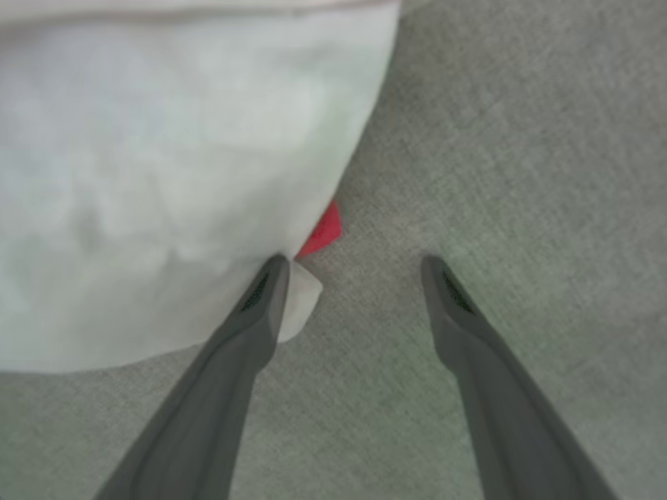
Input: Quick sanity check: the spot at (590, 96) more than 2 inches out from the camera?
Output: Yes
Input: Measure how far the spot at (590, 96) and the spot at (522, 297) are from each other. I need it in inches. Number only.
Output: 2.3
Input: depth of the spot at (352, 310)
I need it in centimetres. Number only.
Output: 10.3
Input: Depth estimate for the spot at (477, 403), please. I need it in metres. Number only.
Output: 0.068
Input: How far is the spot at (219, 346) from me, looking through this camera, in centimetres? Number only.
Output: 7.7
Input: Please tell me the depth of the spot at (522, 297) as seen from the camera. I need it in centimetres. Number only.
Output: 10.3
